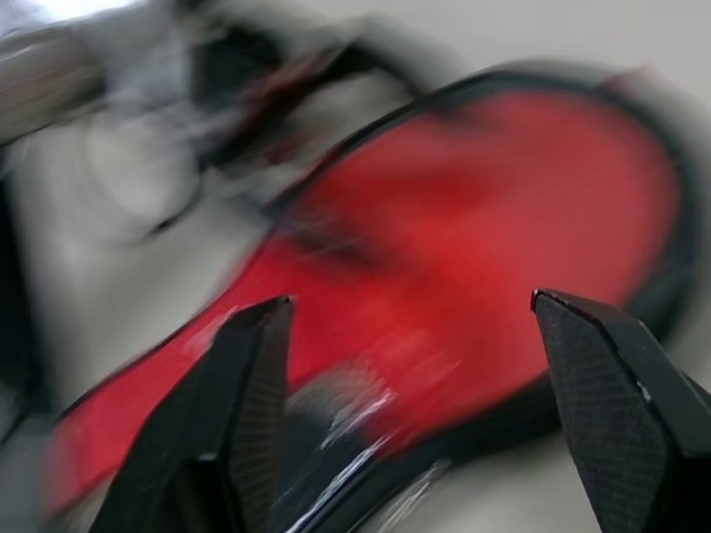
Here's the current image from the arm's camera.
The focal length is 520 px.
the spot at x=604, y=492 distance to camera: 7 centimetres
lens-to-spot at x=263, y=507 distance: 7 centimetres
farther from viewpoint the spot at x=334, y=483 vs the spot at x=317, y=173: the spot at x=317, y=173
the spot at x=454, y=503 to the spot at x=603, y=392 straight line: 11 centimetres
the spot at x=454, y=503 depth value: 17 centimetres
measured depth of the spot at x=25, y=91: 24 centimetres
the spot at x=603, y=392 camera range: 8 centimetres
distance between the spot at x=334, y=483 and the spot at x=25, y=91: 22 centimetres
